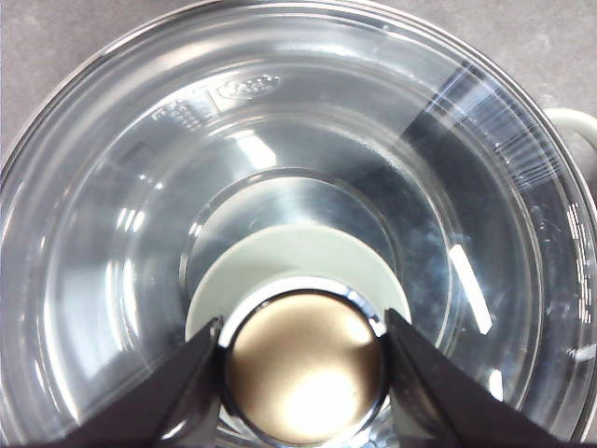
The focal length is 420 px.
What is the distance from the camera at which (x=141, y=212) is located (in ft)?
0.743

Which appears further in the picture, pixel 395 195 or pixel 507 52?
pixel 507 52

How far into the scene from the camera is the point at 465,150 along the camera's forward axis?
0.188 metres

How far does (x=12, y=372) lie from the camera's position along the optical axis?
162 mm

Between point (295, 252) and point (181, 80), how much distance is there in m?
0.086

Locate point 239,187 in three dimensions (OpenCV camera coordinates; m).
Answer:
(-0.045, -0.023, 0.269)

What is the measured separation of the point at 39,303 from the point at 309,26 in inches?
5.97

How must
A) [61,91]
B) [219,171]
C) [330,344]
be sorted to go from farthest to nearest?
[219,171]
[61,91]
[330,344]

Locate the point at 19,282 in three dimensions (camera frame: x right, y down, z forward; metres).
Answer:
(-0.111, 0.023, 0.162)

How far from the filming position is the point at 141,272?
24.4 cm

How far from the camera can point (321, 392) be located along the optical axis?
4.25 inches

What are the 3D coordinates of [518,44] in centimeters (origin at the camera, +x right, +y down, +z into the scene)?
(14.8, -12.8, 30.4)

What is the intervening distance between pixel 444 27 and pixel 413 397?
0.284 metres

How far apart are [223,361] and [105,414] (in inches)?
1.28

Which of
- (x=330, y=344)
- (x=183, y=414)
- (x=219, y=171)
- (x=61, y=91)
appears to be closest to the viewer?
(x=183, y=414)

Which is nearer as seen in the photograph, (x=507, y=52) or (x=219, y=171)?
(x=219, y=171)

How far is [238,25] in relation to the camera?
0.516 feet

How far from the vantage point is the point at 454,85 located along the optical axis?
16.7 cm

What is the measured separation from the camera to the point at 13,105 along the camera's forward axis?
28.7cm

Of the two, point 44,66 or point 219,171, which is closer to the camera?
point 219,171

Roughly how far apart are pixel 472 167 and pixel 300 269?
107 mm

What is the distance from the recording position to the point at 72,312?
19.0 centimetres

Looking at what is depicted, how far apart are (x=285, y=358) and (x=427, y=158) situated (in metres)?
0.151
